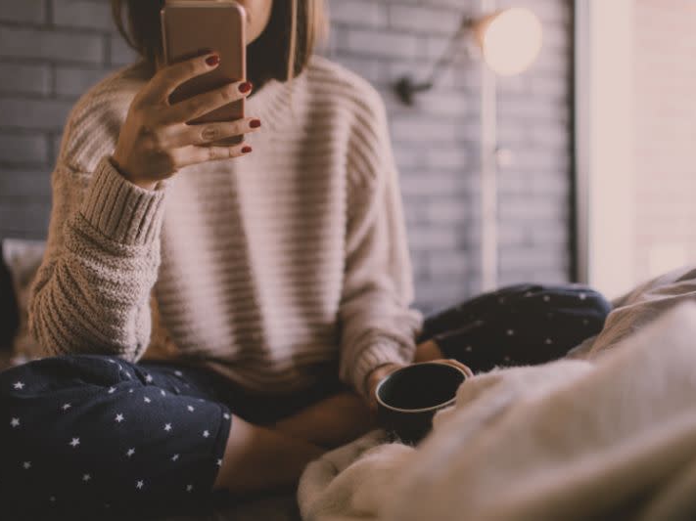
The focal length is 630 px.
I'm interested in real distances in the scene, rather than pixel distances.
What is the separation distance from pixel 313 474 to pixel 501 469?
1.41 feet

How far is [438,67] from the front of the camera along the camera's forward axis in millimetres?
2114

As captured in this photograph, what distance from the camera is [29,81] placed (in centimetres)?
166

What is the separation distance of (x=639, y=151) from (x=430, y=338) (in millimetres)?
1823

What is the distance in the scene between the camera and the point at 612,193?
2.38m

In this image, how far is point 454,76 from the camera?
2.15m

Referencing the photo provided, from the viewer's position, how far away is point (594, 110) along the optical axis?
7.67 feet

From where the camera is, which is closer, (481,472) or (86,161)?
(481,472)

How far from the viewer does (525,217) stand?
2.31 meters

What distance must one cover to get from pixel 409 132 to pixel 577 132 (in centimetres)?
71

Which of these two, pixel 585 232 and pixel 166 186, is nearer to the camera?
pixel 166 186

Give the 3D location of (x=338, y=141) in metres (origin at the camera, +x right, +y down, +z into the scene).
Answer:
(-0.02, -0.20, 1.07)

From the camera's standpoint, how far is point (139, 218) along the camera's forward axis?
728mm

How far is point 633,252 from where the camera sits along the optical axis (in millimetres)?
2490

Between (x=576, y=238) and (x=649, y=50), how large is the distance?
31.9 inches

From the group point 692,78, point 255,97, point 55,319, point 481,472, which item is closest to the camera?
point 481,472

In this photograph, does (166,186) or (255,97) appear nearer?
(166,186)

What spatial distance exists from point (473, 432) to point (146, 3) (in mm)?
867

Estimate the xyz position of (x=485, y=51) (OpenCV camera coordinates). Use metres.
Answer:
(0.40, -0.62, 1.84)

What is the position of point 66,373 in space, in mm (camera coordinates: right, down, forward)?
(-319, 129, 711)

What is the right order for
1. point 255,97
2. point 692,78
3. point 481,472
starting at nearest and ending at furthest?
point 481,472 → point 255,97 → point 692,78

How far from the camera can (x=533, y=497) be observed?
0.98 ft

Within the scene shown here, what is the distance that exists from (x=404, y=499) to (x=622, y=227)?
232cm
